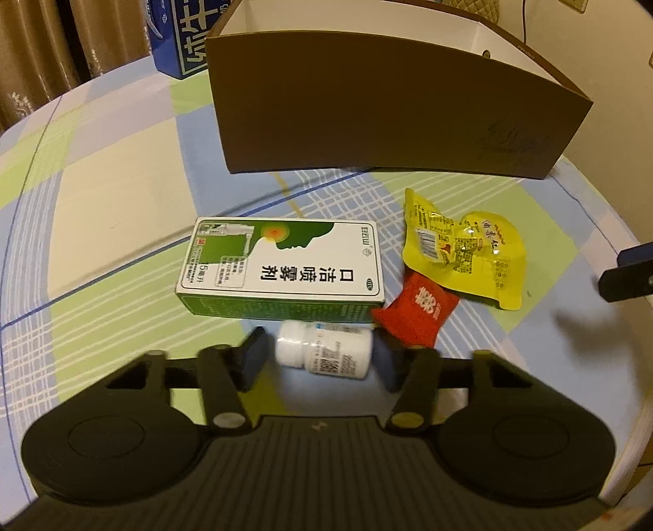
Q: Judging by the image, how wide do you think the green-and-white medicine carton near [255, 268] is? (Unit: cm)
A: 5.9 centimetres.
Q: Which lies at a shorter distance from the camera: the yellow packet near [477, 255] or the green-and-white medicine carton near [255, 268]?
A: The green-and-white medicine carton.
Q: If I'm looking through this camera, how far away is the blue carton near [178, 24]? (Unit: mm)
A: 268 millimetres.
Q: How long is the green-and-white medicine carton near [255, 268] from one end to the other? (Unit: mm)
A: 113 millimetres.
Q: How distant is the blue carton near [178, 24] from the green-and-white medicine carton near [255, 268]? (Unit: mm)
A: 350 millimetres.
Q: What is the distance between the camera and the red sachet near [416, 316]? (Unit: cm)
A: 15.6 centimetres.
